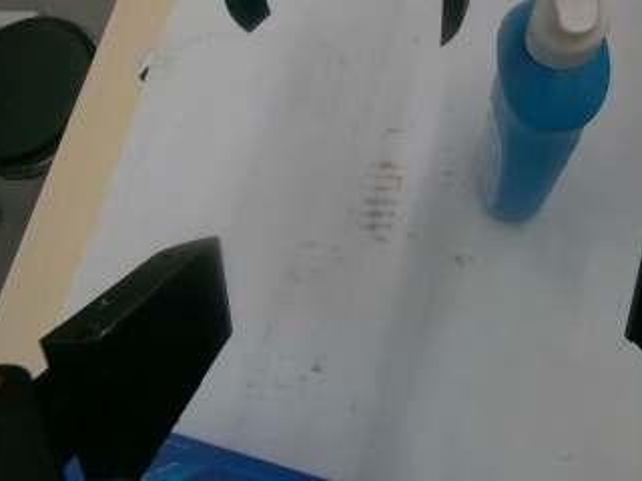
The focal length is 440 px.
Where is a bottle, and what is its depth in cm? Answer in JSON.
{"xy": [552, 77], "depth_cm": 19.6}
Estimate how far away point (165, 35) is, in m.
0.454
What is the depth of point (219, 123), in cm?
41.8
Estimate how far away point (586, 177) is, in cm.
36.0
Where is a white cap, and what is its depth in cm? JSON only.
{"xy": [568, 25], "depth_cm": 17.3}
